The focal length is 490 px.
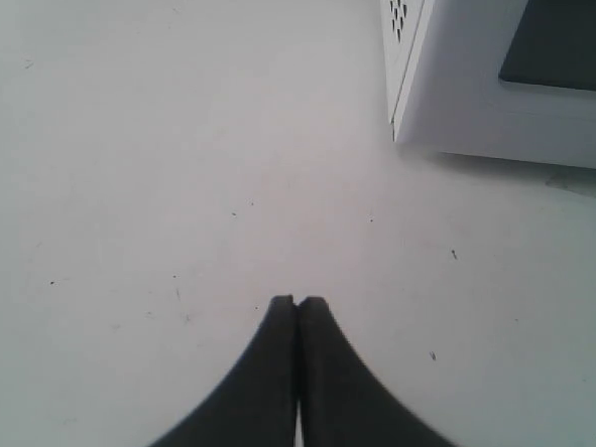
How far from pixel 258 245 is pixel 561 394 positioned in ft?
0.593

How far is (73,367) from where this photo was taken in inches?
9.61

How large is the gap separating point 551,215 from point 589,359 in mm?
114

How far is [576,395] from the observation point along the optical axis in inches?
10.27

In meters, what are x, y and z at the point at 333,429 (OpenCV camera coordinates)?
(0.005, 0.027, 0.068)

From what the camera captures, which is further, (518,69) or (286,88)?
(286,88)

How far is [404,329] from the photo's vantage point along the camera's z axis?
27.8cm

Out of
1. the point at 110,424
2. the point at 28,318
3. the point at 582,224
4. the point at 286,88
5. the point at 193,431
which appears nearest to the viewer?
the point at 193,431

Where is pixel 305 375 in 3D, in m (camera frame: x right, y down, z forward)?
(0.001, 0.027, 0.090)

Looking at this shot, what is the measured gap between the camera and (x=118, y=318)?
265 millimetres

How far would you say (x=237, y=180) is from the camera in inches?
13.81

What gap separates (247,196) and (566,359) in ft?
0.692

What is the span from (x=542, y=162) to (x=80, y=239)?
0.319m

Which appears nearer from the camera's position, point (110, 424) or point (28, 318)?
point (110, 424)

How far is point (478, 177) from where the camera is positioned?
0.378 m

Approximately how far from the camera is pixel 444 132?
0.349 m

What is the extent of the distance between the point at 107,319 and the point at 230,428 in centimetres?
21.8

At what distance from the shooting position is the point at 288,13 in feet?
1.832

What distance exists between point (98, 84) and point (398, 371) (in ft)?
1.106

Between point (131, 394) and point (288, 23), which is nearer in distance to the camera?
point (131, 394)

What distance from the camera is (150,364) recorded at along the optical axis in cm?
24.9

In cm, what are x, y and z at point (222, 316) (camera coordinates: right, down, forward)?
(-4.1, 5.1, 27.2)

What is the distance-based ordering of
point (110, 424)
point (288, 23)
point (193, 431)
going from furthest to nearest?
point (288, 23) → point (110, 424) → point (193, 431)
